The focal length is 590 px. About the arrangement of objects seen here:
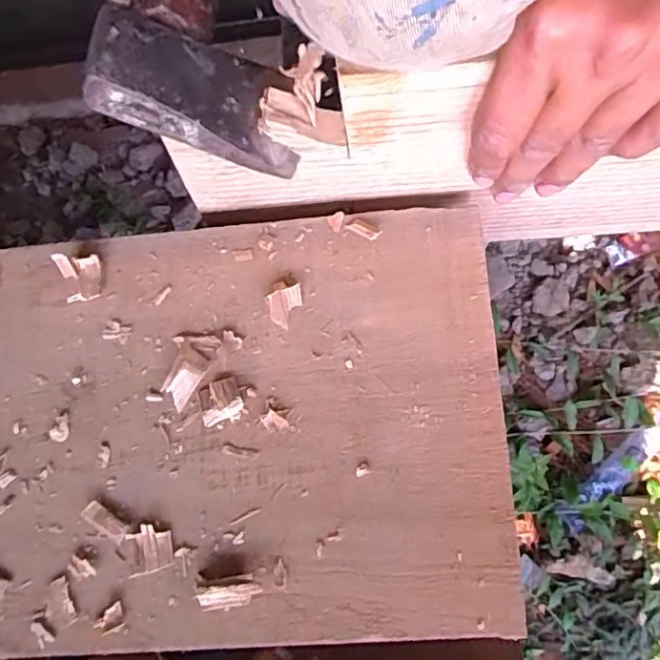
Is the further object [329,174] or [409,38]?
[329,174]

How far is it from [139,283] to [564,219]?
233mm

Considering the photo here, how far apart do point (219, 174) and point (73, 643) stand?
0.216 m

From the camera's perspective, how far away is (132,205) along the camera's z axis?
1.491m

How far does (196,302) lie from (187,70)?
10.5 cm

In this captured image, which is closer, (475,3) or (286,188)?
(475,3)

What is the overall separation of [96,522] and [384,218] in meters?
0.193

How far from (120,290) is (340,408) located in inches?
5.05

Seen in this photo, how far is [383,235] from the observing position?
291 mm

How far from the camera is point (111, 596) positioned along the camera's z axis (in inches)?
9.62

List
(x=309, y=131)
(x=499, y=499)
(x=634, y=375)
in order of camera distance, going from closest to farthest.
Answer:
(x=499, y=499), (x=309, y=131), (x=634, y=375)

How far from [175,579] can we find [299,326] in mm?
122

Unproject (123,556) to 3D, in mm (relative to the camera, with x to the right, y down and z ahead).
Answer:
(-88, 96, 250)

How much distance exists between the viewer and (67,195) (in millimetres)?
1582

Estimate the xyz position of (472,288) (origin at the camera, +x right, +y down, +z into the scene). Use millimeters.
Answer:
(67, -19, 277)

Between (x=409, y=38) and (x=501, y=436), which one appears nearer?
(x=409, y=38)

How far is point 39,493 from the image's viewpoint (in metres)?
0.264

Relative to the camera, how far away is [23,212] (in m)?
1.535

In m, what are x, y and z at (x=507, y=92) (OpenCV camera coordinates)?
(0.067, -0.089, 0.221)

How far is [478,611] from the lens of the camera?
228 millimetres

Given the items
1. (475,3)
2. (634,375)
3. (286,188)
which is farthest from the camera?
(634,375)

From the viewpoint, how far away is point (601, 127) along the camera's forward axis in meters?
0.234

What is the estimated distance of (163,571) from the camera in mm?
246
